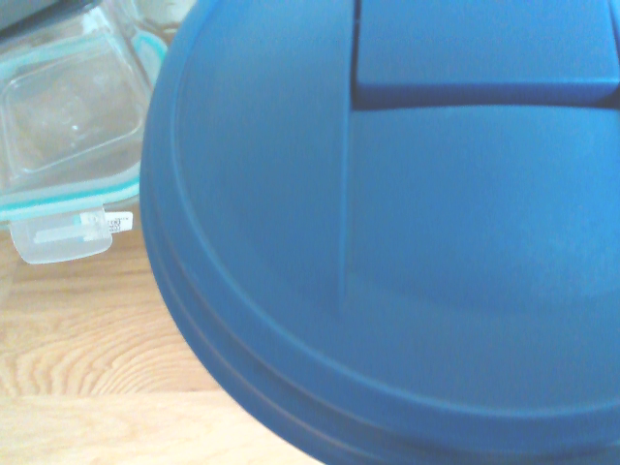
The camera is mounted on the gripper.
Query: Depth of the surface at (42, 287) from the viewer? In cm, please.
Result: roughly 35.1 cm
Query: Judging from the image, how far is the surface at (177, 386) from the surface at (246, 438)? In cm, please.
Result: roughly 4.7 cm
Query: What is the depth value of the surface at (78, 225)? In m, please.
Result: roughly 0.309 m
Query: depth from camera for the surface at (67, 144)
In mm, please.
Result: roughly 328 mm
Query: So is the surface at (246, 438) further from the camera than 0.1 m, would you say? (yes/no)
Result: yes
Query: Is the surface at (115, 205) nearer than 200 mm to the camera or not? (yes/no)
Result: no
